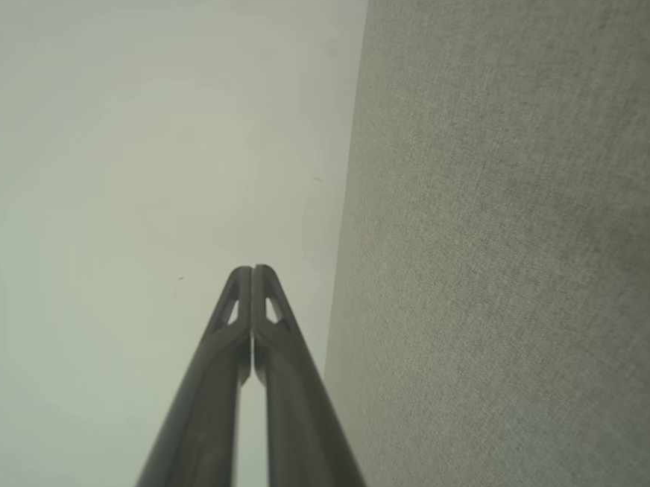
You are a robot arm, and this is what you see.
Quick one: the spot at pixel (412, 59) nearer the lens than the spot at pixel (61, 473)? Answer yes or no. Yes
Give an estimate of the distance between the spot at pixel (250, 221) and the spot at pixel (462, 187). I need it in centimeters. Round it. Reply in plain English. Close to 39 cm.
What's the distance to the spot at pixel (462, 187) from the camera position? I need it in centimeters. Round it. Reply in plain English. Its depth is about 21 cm.
Which is farther out, the spot at pixel (467, 48) or the spot at pixel (250, 221)? Reply in plain English. The spot at pixel (250, 221) is more distant.
So how far away from us is the spot at pixel (261, 141) in this picture? I need it in centimeters. Round it. Reply in plain English. About 55 cm.
What is the direct line distance between the spot at pixel (467, 48) and the spot at pixel (261, 141)? I need it in centimeters. Round it. Reply in plain English. Approximately 38 cm.
Distance between the spot at pixel (61, 473) and the spot at pixel (412, 59) please
I need it in centimeters. Round it. Reply in plain English. About 90 cm, straight-line.
